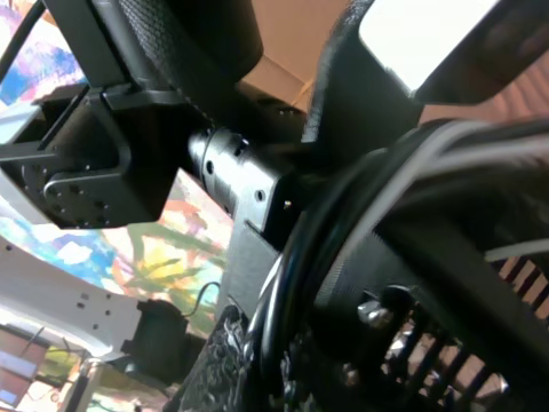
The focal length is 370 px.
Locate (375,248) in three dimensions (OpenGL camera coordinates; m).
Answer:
(0.022, -0.009, -0.083)

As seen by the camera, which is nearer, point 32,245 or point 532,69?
point 532,69

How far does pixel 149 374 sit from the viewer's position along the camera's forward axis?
41.4 centimetres

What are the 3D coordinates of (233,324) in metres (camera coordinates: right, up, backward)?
(-0.009, -0.026, -0.080)

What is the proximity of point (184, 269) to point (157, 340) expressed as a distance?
0.92 metres

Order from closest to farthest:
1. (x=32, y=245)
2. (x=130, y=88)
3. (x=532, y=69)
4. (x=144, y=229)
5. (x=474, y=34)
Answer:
1. (x=474, y=34)
2. (x=130, y=88)
3. (x=532, y=69)
4. (x=144, y=229)
5. (x=32, y=245)

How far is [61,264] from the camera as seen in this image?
135.3 centimetres

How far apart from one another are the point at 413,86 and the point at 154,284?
1.44 m

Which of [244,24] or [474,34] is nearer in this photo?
[474,34]

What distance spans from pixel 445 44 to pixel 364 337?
0.212 feet

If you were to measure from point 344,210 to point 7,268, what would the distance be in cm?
36.9

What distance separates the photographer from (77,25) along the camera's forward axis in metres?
0.12

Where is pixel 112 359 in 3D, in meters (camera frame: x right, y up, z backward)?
(-0.173, -0.165, -0.386)

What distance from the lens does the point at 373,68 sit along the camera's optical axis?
0.09m

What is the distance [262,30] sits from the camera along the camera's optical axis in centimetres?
75.2

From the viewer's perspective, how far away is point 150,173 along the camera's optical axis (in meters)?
0.16

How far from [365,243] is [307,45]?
0.76 metres

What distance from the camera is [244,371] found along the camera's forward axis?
0.07 m

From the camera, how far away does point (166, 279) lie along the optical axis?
53.80 inches

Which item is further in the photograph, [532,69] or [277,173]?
[532,69]

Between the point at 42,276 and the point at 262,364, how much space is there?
0.36 meters

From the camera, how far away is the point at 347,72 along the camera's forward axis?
9.3cm

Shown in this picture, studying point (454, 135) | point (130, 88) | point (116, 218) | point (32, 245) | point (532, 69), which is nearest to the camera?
point (454, 135)
